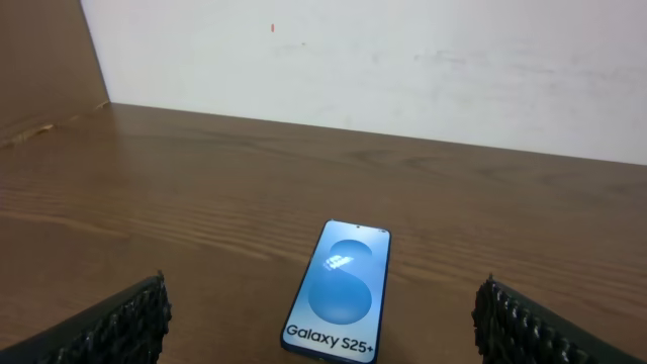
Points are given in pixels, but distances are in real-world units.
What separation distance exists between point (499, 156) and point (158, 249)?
534 millimetres

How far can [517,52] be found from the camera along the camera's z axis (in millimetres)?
508

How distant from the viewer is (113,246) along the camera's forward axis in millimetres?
333

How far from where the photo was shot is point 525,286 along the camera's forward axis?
318 mm

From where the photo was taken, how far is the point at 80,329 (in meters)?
0.07

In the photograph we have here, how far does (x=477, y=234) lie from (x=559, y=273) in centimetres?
8.6

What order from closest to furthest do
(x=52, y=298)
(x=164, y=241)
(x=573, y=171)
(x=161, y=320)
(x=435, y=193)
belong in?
(x=161, y=320) < (x=52, y=298) < (x=164, y=241) < (x=435, y=193) < (x=573, y=171)

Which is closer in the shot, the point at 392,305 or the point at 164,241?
the point at 392,305

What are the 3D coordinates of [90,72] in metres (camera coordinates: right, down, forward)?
(-0.442, -0.206, 0.608)

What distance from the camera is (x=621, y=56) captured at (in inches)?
19.41

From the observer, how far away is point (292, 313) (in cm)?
27.1

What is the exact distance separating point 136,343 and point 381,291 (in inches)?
9.40

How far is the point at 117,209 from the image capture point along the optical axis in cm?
38.2

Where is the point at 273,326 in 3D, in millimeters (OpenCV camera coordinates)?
(-43, 118, 269)

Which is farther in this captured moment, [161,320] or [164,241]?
[164,241]

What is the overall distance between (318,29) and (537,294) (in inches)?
18.61

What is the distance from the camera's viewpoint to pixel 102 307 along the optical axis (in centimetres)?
7.3
